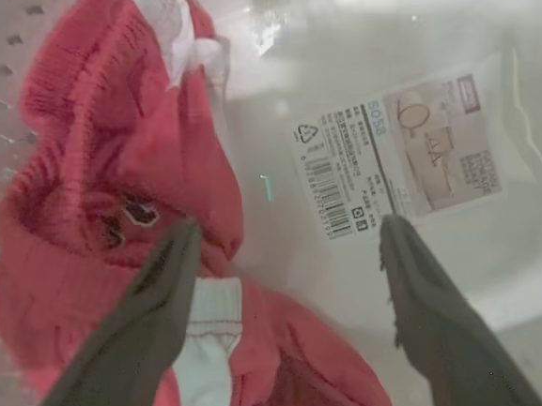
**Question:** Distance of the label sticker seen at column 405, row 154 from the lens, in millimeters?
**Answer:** 213 millimeters

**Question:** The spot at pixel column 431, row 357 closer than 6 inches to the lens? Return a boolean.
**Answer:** true

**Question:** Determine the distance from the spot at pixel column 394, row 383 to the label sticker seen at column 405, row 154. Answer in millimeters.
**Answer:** 109 millimeters

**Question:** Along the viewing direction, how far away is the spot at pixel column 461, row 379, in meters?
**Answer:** 0.068 meters

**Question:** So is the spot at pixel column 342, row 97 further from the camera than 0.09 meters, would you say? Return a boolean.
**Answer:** true

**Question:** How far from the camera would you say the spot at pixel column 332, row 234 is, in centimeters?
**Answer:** 22.6 centimeters

